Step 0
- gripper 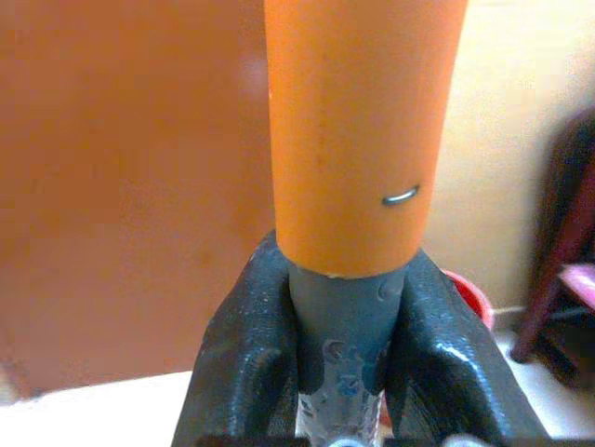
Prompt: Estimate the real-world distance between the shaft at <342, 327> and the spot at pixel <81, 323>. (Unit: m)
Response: 0.96

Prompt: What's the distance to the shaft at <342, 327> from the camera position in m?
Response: 0.06

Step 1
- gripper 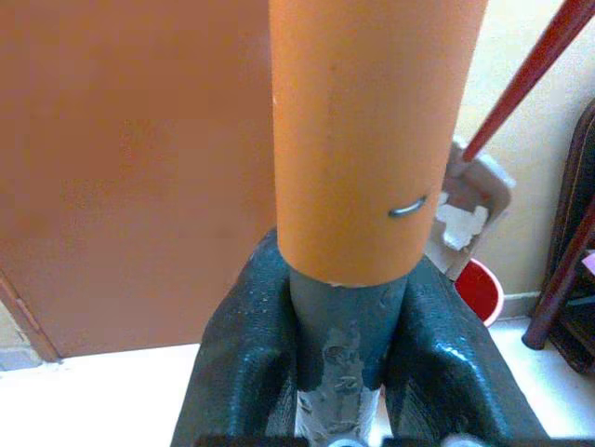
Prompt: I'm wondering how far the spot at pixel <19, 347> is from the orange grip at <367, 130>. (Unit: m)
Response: 1.21

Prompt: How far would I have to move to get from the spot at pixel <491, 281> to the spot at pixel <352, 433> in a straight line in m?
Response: 0.83

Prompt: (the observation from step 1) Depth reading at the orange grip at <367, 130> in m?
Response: 0.05

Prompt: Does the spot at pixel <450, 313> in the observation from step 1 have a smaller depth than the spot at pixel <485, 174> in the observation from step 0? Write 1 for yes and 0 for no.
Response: 1

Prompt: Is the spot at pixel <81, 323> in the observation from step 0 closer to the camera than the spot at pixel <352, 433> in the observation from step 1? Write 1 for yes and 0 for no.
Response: 0

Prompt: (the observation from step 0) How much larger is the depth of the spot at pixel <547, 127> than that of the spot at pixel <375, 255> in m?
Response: 0.76

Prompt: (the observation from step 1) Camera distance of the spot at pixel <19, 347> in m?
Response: 0.96

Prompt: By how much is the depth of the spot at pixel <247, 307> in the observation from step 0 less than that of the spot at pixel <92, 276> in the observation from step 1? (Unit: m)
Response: 0.81

